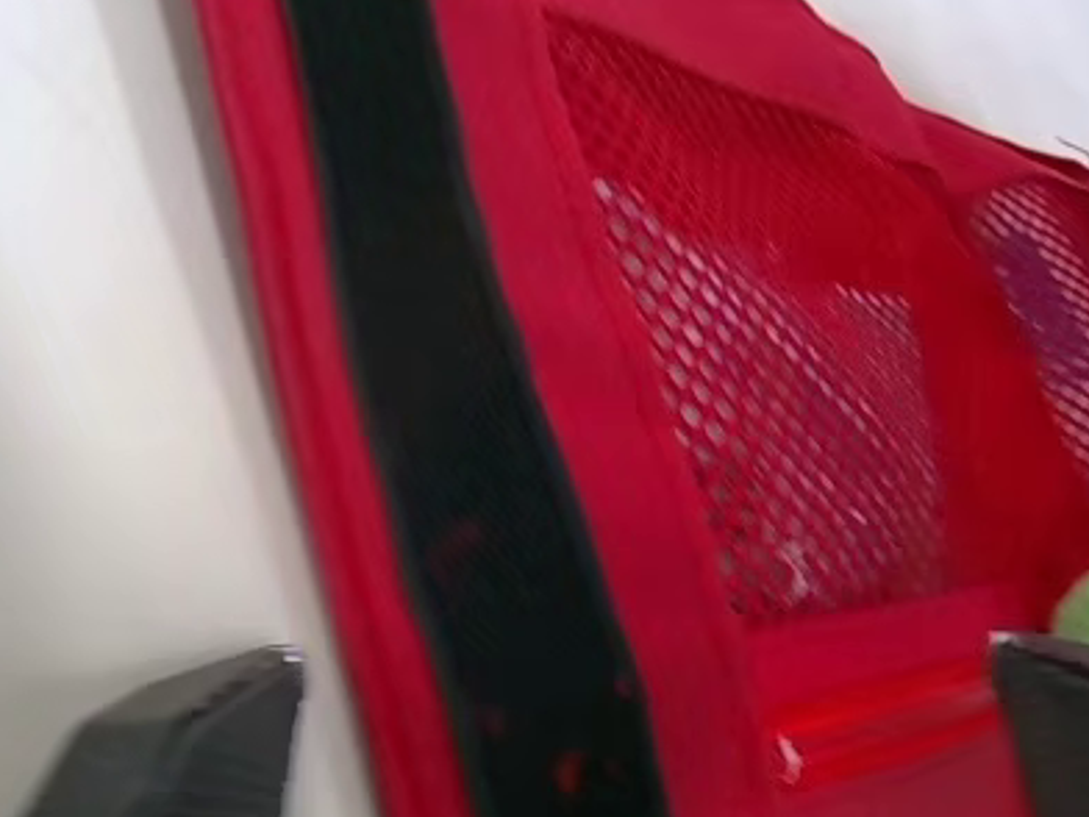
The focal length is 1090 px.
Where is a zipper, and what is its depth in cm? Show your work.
Pixel: (829, 737)
Edges: (873, 685), (895, 766)
Apparent span = √((895 − 873)² + (766 − 685)²) = 84 px
True span ≈ 1.1 cm
Depth = focal length × true span ÷ apparent span = 1090 × 1.1 ÷ 84 = 14.3 cm
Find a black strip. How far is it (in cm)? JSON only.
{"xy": [537, 679], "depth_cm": 11.0}
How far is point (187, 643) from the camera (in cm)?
9.4
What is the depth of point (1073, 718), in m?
0.09
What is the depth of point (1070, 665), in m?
0.09
